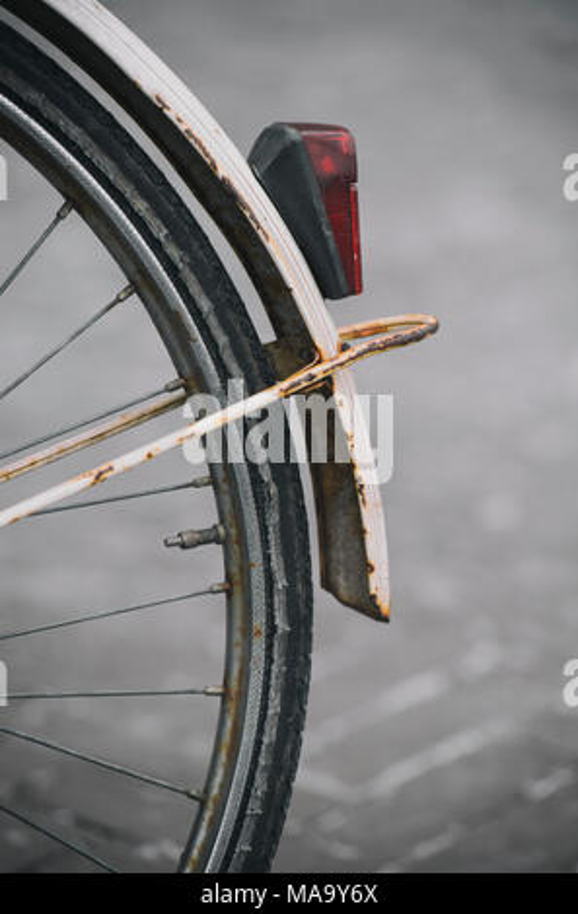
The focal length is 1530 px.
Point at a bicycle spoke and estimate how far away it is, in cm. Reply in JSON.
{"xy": [121, 695], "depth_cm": 89.0}
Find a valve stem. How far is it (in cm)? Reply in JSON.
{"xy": [197, 537], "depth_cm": 82.7}
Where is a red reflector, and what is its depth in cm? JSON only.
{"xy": [337, 191], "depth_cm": 79.1}
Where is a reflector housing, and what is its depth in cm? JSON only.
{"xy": [316, 197], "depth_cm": 78.8}
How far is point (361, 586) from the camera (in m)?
0.82
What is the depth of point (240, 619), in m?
0.83
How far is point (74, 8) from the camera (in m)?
0.75
